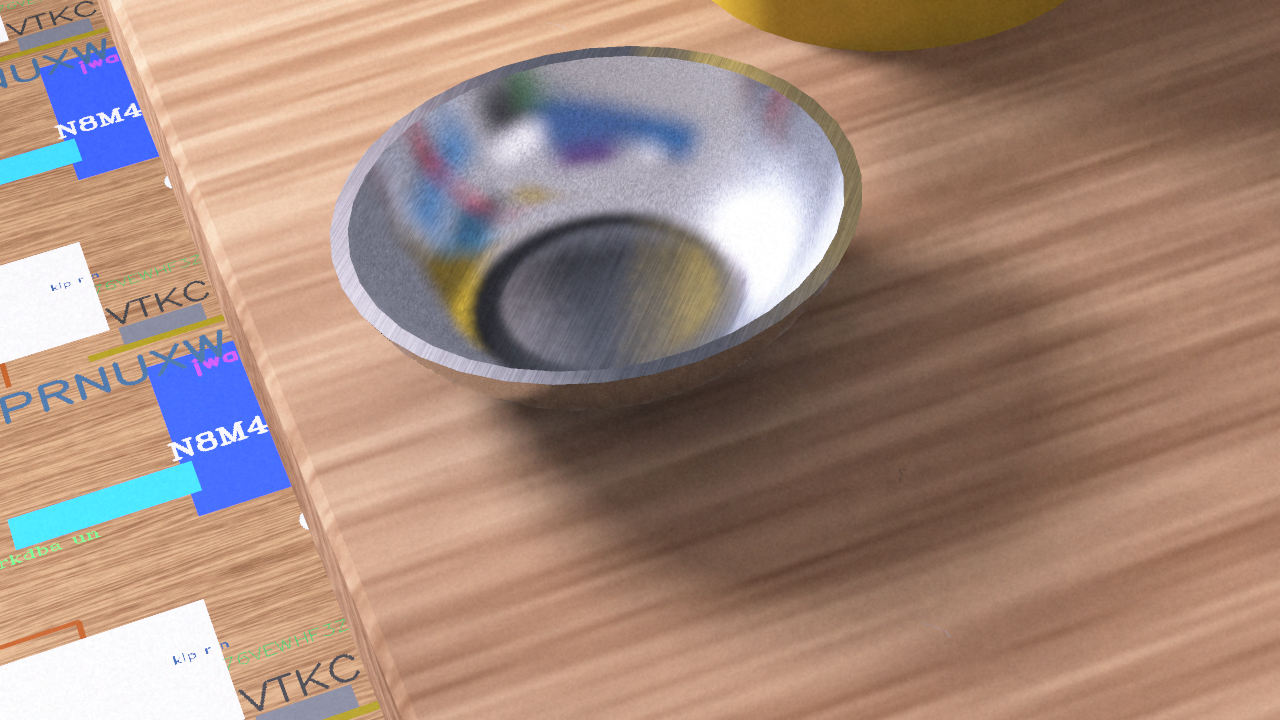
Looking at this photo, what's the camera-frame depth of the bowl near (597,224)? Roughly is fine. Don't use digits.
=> Forty-nine centimetres
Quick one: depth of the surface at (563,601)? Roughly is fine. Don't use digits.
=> Forty-three centimetres
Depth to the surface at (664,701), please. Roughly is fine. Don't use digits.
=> Forty-one centimetres
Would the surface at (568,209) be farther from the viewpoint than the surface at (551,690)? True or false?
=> True
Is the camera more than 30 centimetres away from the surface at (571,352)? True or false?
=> True
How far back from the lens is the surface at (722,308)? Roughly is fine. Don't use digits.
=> Forty-seven centimetres
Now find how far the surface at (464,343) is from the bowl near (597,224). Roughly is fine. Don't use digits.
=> Four centimetres
